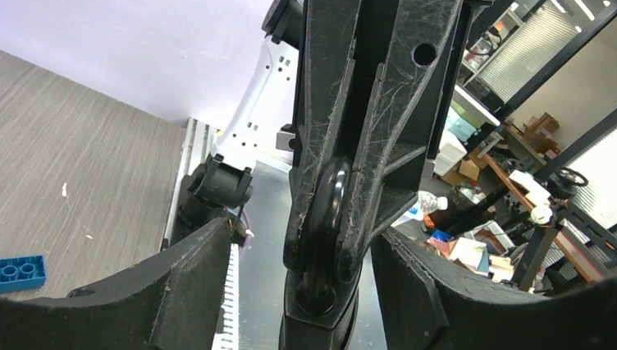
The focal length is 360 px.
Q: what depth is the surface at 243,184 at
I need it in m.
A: Approx. 0.543 meters
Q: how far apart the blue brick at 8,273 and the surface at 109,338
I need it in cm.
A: Approx. 45.4 centimeters
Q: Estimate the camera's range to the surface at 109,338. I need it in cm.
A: Approx. 5.9 centimeters
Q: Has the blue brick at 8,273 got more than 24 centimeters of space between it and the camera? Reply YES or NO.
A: YES
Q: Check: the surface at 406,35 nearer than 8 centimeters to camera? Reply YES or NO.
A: NO
